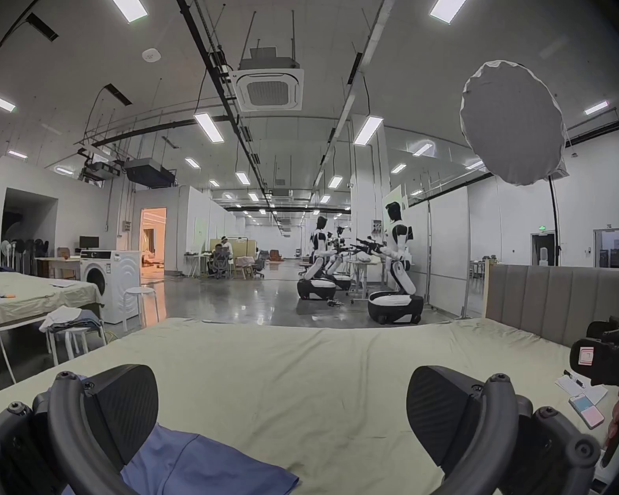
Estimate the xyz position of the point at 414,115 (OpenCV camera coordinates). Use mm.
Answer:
(3449, -4209, 5958)

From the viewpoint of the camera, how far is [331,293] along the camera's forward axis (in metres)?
4.034

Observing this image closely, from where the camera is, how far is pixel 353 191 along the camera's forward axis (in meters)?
6.647

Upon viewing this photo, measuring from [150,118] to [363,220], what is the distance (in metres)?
7.281

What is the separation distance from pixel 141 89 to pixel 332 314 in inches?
279.70

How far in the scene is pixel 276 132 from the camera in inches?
281.81

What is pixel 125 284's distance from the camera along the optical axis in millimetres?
1963

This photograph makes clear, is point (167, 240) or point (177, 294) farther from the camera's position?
point (167, 240)

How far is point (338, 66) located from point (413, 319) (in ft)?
17.986

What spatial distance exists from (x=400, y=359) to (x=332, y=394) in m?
0.347

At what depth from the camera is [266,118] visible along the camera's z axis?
6.571 metres

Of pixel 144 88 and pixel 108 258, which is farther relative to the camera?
pixel 144 88

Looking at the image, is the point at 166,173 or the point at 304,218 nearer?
the point at 166,173

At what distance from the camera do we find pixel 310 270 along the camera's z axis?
419.4 cm

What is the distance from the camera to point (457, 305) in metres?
2.629

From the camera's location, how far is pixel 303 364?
27.03 inches

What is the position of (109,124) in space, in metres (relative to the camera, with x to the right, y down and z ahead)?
(-6.401, -4.264, 4.590)
